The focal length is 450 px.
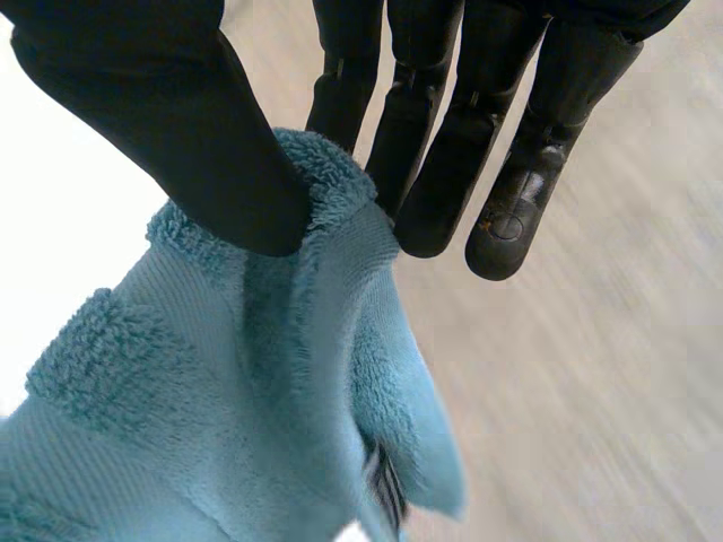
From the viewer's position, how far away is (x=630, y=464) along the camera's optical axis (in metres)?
0.462

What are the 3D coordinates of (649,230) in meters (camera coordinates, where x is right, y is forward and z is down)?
(0.330, 0.500, -0.041)

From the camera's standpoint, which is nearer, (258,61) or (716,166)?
(716,166)

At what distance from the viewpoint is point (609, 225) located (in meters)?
0.516

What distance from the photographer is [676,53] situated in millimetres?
528

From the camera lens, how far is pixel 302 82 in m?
0.718

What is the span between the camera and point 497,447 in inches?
20.09

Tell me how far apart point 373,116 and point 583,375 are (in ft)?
1.453

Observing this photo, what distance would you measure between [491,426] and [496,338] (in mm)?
102

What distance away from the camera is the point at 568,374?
50.0 centimetres

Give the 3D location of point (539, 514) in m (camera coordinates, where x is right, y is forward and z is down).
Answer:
(0.199, 0.482, 0.270)

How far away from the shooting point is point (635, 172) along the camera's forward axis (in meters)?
0.517

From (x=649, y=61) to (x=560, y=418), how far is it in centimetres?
44.1

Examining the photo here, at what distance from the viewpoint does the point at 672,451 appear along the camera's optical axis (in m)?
0.452

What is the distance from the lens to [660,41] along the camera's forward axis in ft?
1.762

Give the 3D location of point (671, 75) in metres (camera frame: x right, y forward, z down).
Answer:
(0.374, 0.525, -0.229)

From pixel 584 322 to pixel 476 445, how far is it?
18.9cm

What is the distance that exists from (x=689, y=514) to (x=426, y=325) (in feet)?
1.059

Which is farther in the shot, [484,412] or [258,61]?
[258,61]

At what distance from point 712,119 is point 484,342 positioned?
362mm
